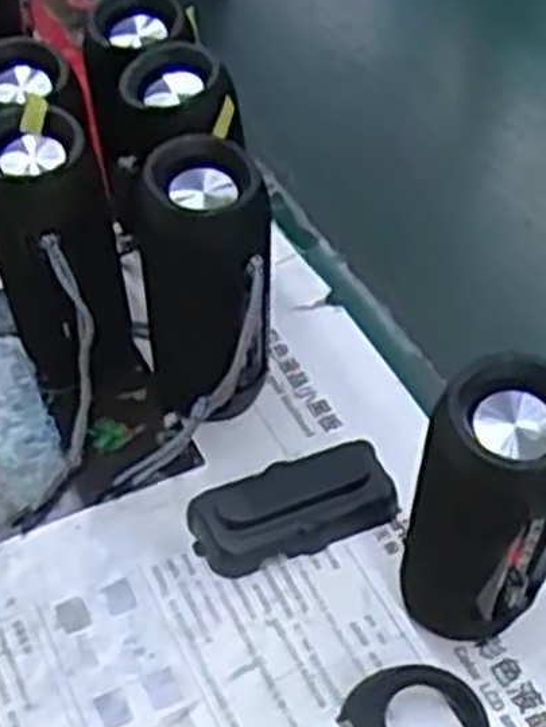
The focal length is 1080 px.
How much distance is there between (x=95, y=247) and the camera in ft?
1.984

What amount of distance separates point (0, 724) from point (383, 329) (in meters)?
0.323

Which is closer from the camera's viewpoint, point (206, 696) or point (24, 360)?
point (206, 696)

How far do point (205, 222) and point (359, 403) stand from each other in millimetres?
154

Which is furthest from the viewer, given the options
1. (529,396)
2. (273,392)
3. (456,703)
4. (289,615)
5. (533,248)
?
(533,248)

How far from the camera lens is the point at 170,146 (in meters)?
0.540

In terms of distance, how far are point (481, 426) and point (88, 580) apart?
0.764 feet

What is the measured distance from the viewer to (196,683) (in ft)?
1.653

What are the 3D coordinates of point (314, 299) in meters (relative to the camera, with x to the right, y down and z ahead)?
(0.026, -0.039, 0.690)

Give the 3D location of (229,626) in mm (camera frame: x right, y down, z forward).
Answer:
(-22, 131, 525)

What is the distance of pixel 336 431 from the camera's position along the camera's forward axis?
612 mm

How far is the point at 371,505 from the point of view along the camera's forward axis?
0.559 metres

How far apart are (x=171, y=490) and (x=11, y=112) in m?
0.214

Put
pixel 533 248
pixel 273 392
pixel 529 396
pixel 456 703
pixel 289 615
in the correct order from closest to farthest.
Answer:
pixel 529 396, pixel 456 703, pixel 289 615, pixel 273 392, pixel 533 248

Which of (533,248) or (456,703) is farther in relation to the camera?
(533,248)

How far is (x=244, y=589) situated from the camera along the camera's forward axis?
541mm

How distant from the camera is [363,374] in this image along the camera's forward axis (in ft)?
2.090

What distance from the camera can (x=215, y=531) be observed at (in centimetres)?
54.8

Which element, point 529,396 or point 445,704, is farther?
point 445,704

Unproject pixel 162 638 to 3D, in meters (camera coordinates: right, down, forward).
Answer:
(-0.055, 0.136, 0.521)

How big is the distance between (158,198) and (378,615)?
0.760 feet

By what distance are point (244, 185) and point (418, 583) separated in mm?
207

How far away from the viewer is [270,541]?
547mm
